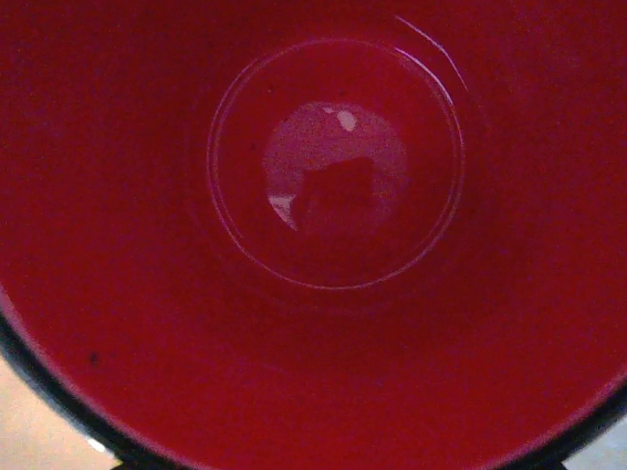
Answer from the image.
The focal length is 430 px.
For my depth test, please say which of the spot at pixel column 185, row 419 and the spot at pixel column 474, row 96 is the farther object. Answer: spot at pixel column 474, row 96
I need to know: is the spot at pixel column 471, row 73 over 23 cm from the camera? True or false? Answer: false
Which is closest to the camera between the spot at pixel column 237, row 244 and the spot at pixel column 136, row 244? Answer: spot at pixel column 136, row 244
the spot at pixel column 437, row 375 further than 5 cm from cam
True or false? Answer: true
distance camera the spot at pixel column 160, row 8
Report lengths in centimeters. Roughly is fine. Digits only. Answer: 8
